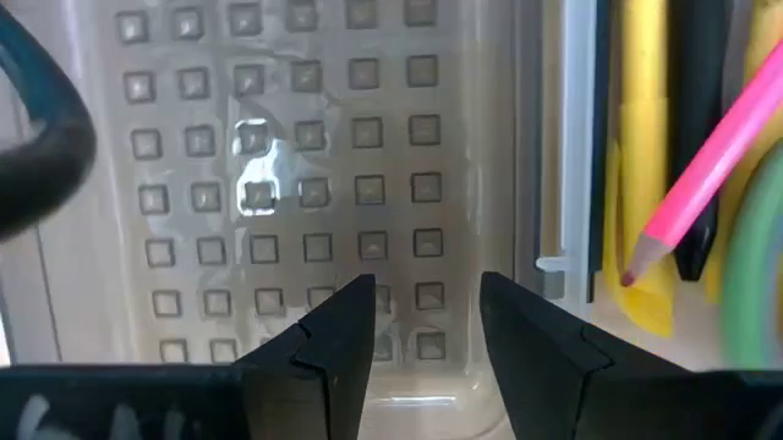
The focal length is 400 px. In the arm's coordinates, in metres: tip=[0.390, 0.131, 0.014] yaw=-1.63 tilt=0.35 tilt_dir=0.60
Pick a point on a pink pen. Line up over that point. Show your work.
Pink pen: at (727, 144)
Spot straight below the gripper: (437, 280)
Gap right in the picture ≈ 0.068 m
Gap up in the picture ≈ 0.038 m
Picture right, in the arm's axes = (cos(yaw), sin(yaw)) = (cos(-1.63), sin(-1.63)) = (-0.059, -0.998)
Picture up, in the arm's axes = (-sin(yaw), cos(yaw)) = (0.998, -0.059)
Move = gap right × picture right + gap up × picture up = 0.068 × (-0.059, -0.998) + 0.038 × (0.998, -0.059) = (0.034, -0.070) m
Target = tip + move = (0.390, 0.131) + (0.034, -0.070) = (0.424, 0.061) m
Distance to move = √(0.034² + (-0.070)²) = 0.078 m
Lined up to begin with (within 0.02 m)? 0.078 ≥ 0.02, so no
